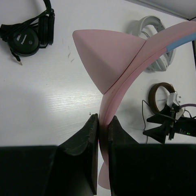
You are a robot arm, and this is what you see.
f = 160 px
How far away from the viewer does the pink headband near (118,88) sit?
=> Roughly 10.5 centimeters.
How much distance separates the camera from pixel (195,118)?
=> Maybe 46.3 centimeters.
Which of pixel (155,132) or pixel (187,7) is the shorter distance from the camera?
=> Pixel (155,132) is closest.
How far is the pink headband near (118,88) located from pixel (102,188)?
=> 46.7 centimeters
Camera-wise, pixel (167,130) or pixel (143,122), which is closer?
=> Pixel (167,130) sits closer.
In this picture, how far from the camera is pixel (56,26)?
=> It's about 44.3 centimeters away.
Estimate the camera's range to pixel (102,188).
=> Its depth is about 47.9 centimeters.
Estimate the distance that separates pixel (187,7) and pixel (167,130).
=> Close to 70.6 centimeters.
